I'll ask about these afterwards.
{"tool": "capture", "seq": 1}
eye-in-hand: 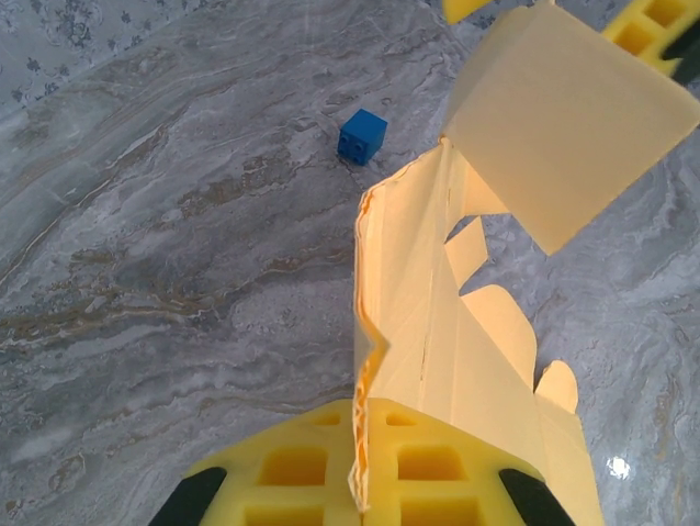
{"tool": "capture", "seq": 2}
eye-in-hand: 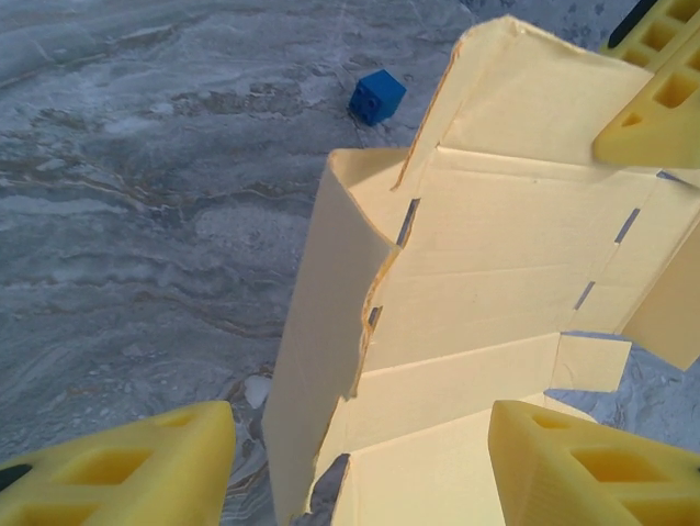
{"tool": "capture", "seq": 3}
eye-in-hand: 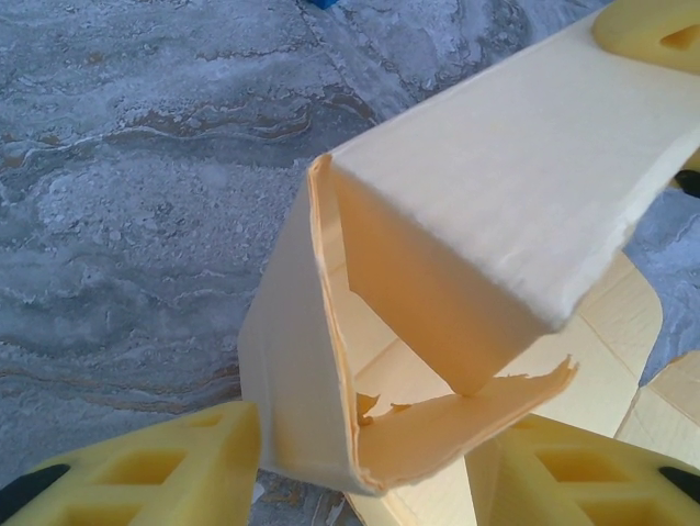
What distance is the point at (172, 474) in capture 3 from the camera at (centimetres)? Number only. 6.2
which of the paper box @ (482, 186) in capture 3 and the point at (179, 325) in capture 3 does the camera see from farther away point at (179, 325) in capture 3
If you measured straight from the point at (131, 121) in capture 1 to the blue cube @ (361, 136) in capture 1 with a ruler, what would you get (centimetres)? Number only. 22.7
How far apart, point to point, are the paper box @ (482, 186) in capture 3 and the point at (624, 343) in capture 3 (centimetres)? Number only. 22.8
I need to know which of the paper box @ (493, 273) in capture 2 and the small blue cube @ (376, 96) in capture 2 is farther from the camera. small blue cube
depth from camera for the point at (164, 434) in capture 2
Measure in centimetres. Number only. 7.5
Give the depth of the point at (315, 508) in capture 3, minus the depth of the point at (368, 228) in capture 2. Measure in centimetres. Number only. 4.3
